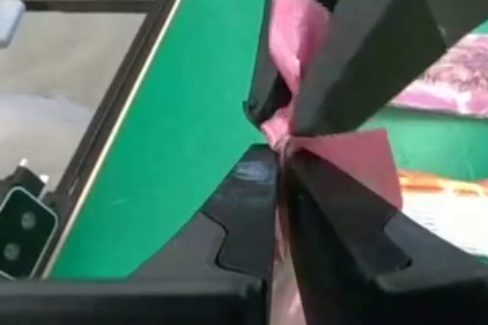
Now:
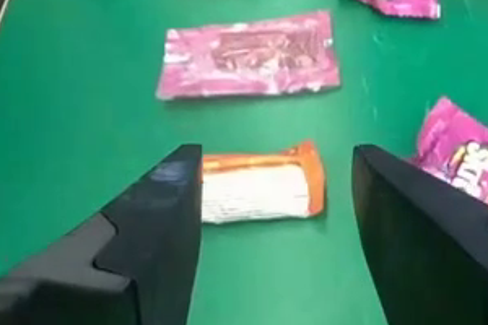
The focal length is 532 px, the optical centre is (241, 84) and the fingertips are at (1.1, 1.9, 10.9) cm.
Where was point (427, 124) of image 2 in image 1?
out of view
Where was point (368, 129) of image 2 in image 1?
out of view
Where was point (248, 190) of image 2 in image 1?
[439, 217]
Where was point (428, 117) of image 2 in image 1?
out of view
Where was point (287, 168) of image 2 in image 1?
[485, 200]
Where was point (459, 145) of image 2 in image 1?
out of view
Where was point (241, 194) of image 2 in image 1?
[432, 219]
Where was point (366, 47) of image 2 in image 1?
out of view
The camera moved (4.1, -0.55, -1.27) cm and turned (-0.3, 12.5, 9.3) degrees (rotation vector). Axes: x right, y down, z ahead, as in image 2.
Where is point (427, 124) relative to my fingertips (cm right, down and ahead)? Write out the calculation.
Same point in image 1: out of view, so can't triangulate
Depth ≈ 27.3 cm
Right of the camera = (x - centre x) × depth / focal length = (427 - 241) × 27.3 / 532 = 9.5 cm
Down from the camera = (y - centre y) × depth / focal length = (124 - 84) × 27.3 / 532 = 2.1 cm
From the fingertips = (right, down, depth) - fingertips = (9.5, 2.1, 27.3) - (1.1, 1.9, 10.9) = (8.4, 0.2, 16.4) cm
Between the fingers? no
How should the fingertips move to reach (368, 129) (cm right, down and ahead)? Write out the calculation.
Same point in image 1: out of view, so can't triangulate
Depth ≈ 29.2 cm
Right of the camera = (x - centre x) × depth / focal length = (368 - 241) × 29.2 / 532 = 7.0 cm
Down from the camera = (y - centre y) × depth / focal length = (129 - 84) × 29.2 / 532 = 2.5 cm
From the fingertips = (right, down, depth) - fingertips = (7.0, 2.5, 29.2) - (1.1, 1.9, 10.9) = (5.9, 0.6, 18.3) cm
Between the fingers? no
